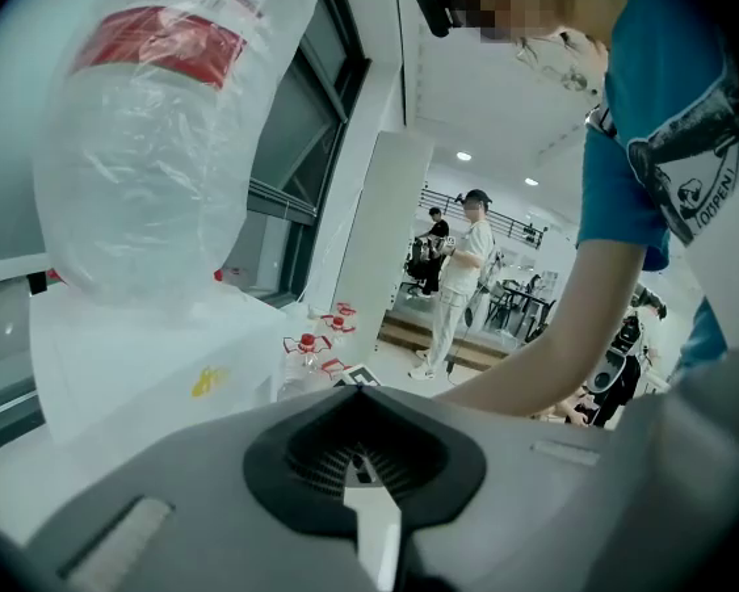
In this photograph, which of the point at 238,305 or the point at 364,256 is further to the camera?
the point at 364,256

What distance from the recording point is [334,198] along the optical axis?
4.402 ft

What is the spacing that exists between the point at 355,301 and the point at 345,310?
16.8 cm

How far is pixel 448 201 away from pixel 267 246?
686.7cm

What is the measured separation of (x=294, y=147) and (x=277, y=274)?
0.950 meters

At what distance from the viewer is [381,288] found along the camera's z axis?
143.3cm

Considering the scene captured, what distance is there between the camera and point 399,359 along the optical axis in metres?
2.041

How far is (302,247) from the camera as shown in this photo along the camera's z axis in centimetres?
143.4

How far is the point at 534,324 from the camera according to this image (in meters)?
2.417

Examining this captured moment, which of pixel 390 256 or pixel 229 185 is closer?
pixel 229 185

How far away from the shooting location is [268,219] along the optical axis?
48.87 inches

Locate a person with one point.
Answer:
(465,274)

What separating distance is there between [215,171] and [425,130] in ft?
10.398

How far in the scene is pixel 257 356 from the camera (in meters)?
0.233

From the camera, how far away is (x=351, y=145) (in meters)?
1.248

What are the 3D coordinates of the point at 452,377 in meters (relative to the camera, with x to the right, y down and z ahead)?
(0.900, 0.881, 1.994)

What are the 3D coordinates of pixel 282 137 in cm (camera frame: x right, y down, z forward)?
(-50.4, -95.1, 92.4)

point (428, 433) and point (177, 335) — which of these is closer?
point (428, 433)
